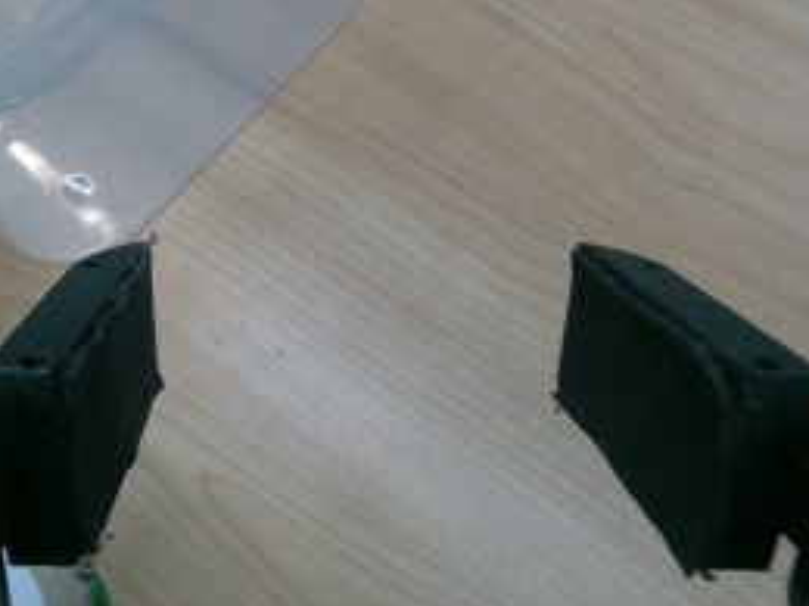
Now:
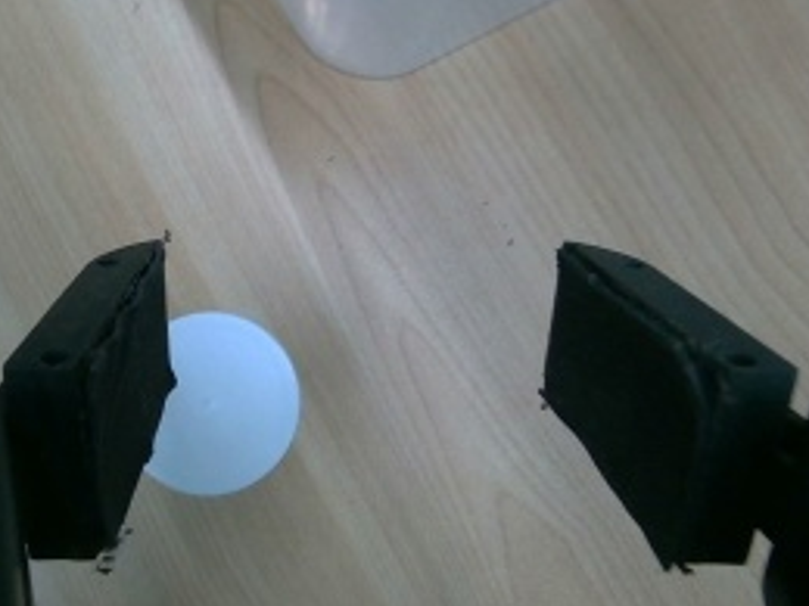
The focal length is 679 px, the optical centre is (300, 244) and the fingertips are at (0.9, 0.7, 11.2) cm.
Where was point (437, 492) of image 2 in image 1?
out of view
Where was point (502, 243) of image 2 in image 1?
[272, 357]
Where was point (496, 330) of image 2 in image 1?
[303, 446]
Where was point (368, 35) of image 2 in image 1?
[80, 224]
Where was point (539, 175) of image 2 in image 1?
[283, 282]
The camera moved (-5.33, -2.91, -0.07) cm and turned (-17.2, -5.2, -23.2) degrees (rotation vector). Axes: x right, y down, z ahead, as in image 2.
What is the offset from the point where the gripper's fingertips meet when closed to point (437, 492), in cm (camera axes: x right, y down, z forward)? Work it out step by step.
Match in image 1: out of view, so can't triangulate
Estimated depth ≈ 20.2 cm
Right of the camera = (x − centre x) × depth / focal length = (437 − 300) × 20.2 / 679 = 4.1 cm
Down from the camera = (y − centre y) × depth / focal length = (492 − 244) × 20.2 / 679 = 7.4 cm
From the fingertips = (right, down, depth) − fingertips = (4.1, 7.4, 20.2) − (0.9, 0.7, 11.2) = (3.2, 6.7, 9.0) cm
Between the fingers? no
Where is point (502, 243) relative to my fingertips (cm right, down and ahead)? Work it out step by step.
Match in image 1: (272, 357)
Lens distortion: small
With the camera's turn undone = (272, 357) rotated by (17.2, 5.2, 23.2) degrees = (331, 149)
Disparity in x = 331 − 502 = -171 px
Pixels from centre = 331 − 300 = 31 px
Depth = (focal length × move right − pixels from centre × move ahead) / disparity = (679 × (-5.33) − 31 × (-0.07)) / (-171) = (-3619.07 − (-2.17)) / (-171) = -3616.9 / (-171) = 21.2 cm
Right of the camera = (x − centre x) × depth / focal length = (502 − 300) × 21.2 / 679 = 6.3 cm
Down from the camera = (y − centre y) × depth / focal length = (243 − 244) × 21.2 / 679 = 0.0 cm
From the fingertips = (right, down, depth) − fingertips = (6.3, 0.0, 21.2) − (0.9, 0.7, 11.2) = (5.4, -0.7, 10.0) cm
Between the fingers? no
